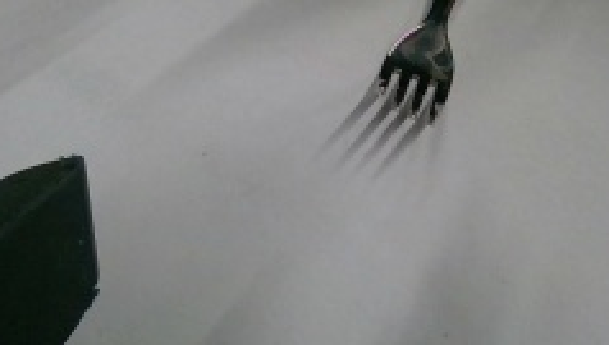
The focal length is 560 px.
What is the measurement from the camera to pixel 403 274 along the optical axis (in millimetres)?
146

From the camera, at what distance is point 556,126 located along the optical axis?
0.610 feet

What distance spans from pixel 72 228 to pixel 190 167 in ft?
0.26

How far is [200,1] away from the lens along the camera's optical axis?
201mm

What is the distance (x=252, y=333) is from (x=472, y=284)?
5.9cm

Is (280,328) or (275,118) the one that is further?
(275,118)

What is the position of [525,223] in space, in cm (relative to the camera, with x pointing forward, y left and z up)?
(16.1, -6.4, -1.5)

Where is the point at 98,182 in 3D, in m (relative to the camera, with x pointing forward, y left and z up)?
(0.151, 0.056, -0.003)

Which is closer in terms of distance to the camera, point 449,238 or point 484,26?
point 449,238

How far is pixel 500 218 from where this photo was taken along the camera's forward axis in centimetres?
16.1

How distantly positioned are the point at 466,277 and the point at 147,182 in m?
0.09

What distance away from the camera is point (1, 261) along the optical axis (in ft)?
0.21

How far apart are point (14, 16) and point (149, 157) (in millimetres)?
77

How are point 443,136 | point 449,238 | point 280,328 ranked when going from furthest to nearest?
point 443,136
point 449,238
point 280,328

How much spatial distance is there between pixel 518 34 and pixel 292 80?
0.10 meters

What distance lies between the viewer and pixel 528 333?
14.1 cm

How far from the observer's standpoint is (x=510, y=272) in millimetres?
151

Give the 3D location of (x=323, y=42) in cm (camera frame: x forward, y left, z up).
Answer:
(19.6, -0.7, 4.7)

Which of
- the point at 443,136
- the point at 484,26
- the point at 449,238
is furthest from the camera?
the point at 484,26

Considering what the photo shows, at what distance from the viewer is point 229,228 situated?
148 mm

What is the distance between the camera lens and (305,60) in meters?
0.19

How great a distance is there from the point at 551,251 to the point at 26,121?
0.506 feet

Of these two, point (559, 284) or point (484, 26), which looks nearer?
point (559, 284)
